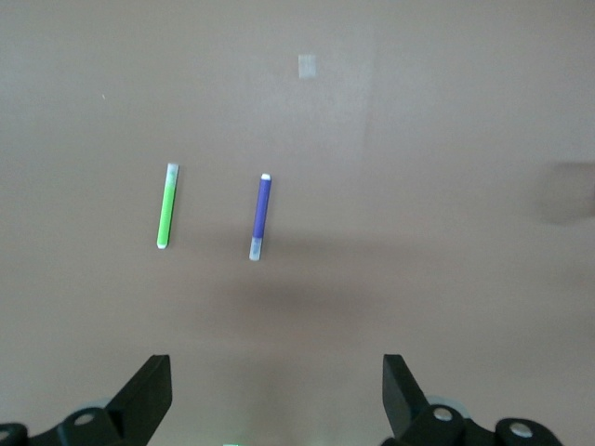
Using depth, how far is pixel (522, 64) from pixel (509, 307)? Round it.

Somewhere around 35 cm.

Give me the direct distance from pixel (303, 401) to pixel (153, 57). Round it.

Around 59 cm, point to point.

i need the depth for pixel (509, 307)
Round it.

Approximately 56 cm.

Please report the distance between the lens and pixel (557, 165). Round it.

It's roughly 51 cm from the lens.

Between pixel (522, 64) and pixel (123, 275), which is nearer the lens?

Pixel (522, 64) sits closer.

